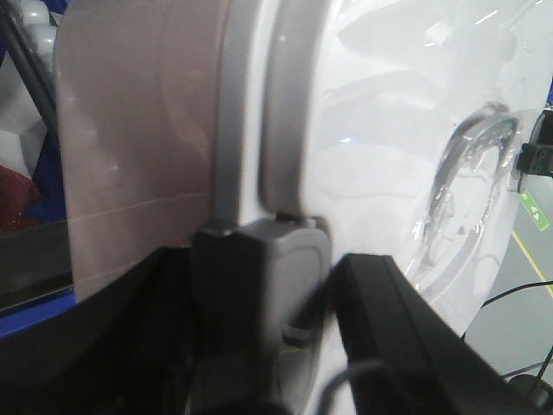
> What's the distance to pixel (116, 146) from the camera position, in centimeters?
10.8 centimeters
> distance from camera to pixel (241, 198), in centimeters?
9.3 centimeters
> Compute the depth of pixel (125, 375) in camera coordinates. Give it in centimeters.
7.1 centimeters
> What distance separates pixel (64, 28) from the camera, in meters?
0.113 meters
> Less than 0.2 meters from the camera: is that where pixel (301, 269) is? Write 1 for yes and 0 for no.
1
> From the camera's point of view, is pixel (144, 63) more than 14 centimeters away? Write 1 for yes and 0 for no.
0
